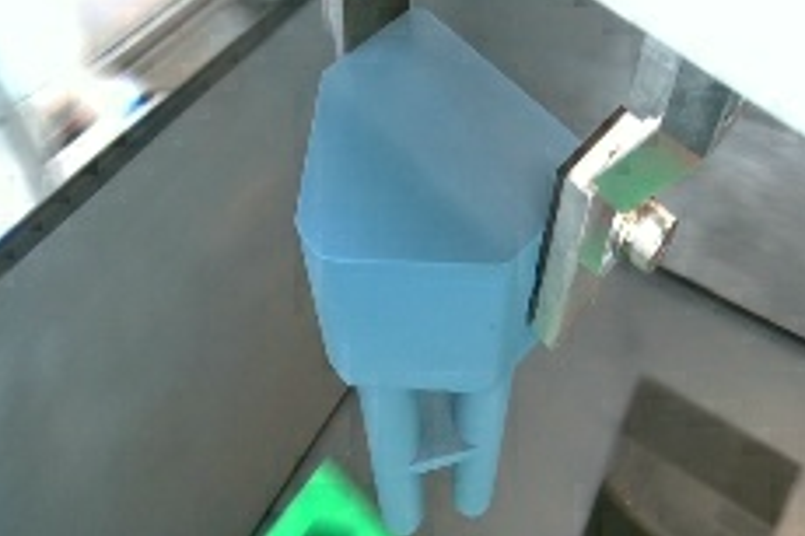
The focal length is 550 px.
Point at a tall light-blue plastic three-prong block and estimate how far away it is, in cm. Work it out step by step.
Position in the image: (428, 173)
Opposite edges: (306, 250), (526, 297)
Apparent size = sqrt((526 - 306)^2 + (297 - 250)^2) = 225 px
Real size: about 5.6 cm
Depth = focal length * real size / apparent size = 550 * 5.6 / 225 = 13.7 cm
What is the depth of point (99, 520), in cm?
35.2
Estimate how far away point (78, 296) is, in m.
0.354
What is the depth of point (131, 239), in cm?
37.5
